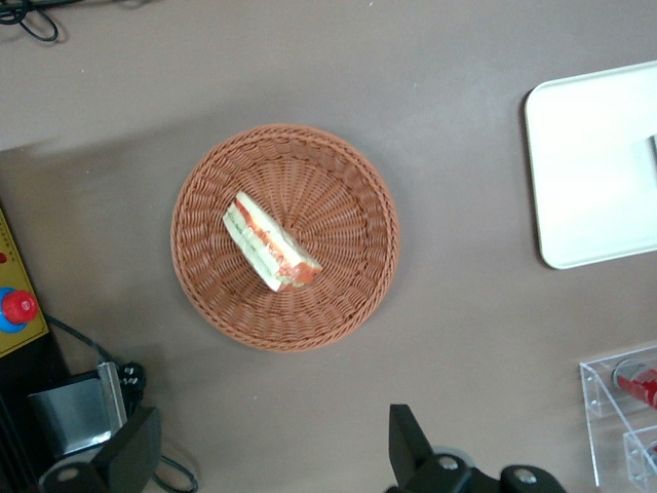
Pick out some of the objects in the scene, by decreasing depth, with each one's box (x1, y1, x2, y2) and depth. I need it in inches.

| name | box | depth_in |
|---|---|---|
| clear acrylic box | [580, 346, 657, 493] | 24.8 |
| white plastic tray | [526, 62, 657, 269] | 22.2 |
| brown wicker basket | [171, 124, 399, 351] | 21.4 |
| yellow emergency stop box | [0, 208, 48, 357] | 20.4 |
| sandwich | [223, 191, 322, 292] | 17.7 |

